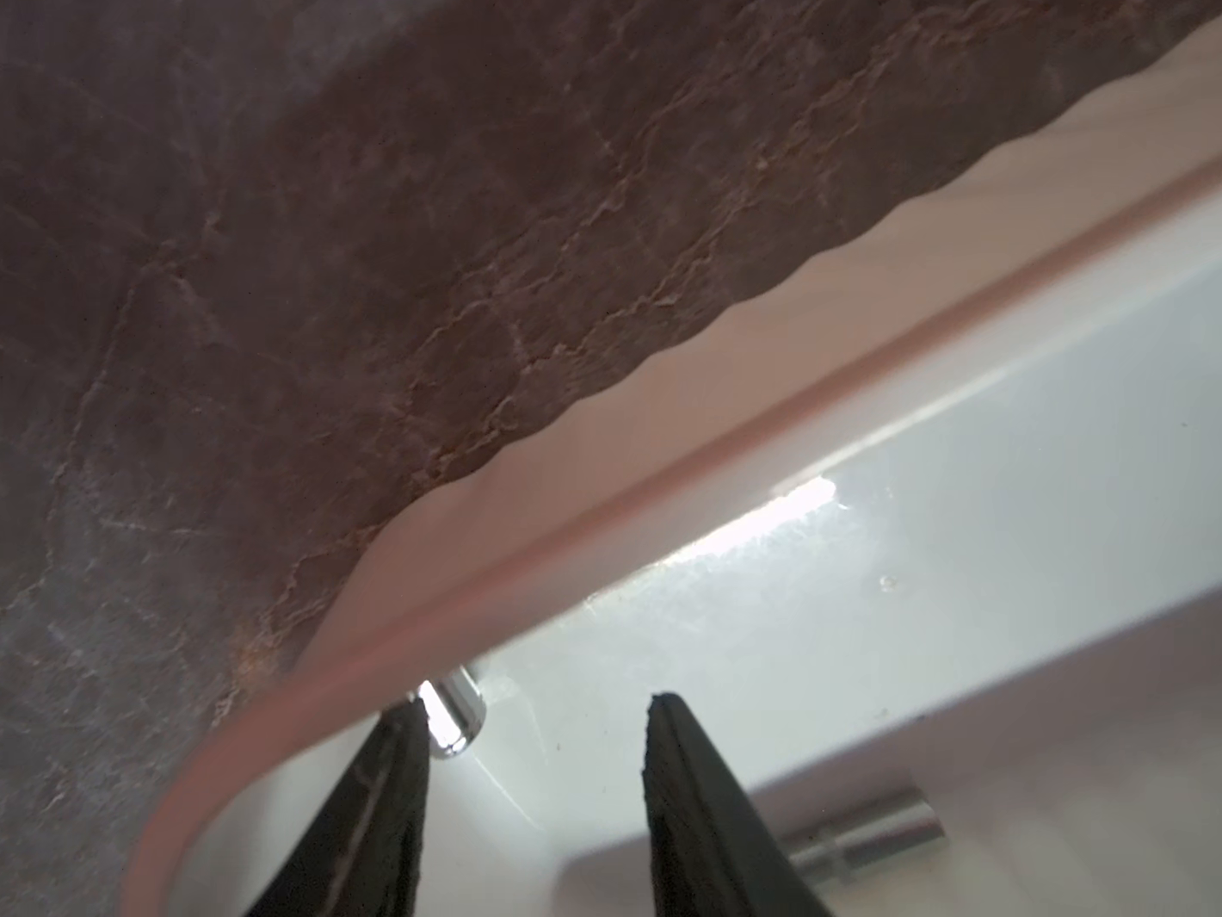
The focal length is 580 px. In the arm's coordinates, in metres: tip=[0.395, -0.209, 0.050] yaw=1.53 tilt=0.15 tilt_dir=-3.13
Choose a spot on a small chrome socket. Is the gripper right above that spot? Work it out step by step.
Small chrome socket: pixel (456, 710)
Spot straight below the gripper: (536, 586)
Offset right in the image ≈ -0.016 m
Offset up in the image ≈ -0.020 m
Image right, in the arm's axes = (cos(yaw), sin(yaw)) = (cos(1.53), sin(1.53)) = (0.041, 0.999)
Image up, in the arm's axes = (-sin(yaw), cos(yaw)) = (-0.999, 0.041)
Move = offset right · image right + offset up · image up = -0.016 · (0.041, 0.999) + (-0.020) · (-0.999, 0.041) = (0.019, -0.017) m
Goal = tip + move = (0.395, -0.209) + (0.019, -0.017) = (0.414, -0.226) m
Distance to move = √(0.019² + (-0.017)²) = 0.025 m
Lined up (within 0.02 m)? 0.025 ≥ 0.02, so no
